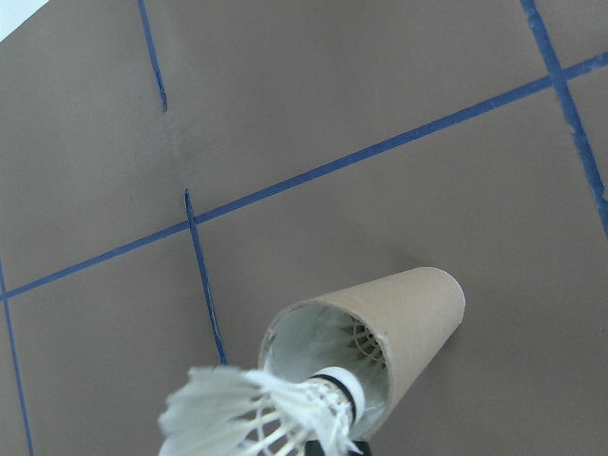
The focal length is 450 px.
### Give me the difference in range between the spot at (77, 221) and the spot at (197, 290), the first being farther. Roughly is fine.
100 millimetres.

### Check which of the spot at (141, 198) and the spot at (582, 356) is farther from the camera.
The spot at (141, 198).

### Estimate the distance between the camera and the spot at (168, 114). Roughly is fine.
556 millimetres.

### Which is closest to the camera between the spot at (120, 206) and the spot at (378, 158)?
The spot at (378, 158).

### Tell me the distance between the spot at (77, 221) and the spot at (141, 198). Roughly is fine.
128 millimetres.

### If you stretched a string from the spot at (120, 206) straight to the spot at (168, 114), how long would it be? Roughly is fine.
141 millimetres.

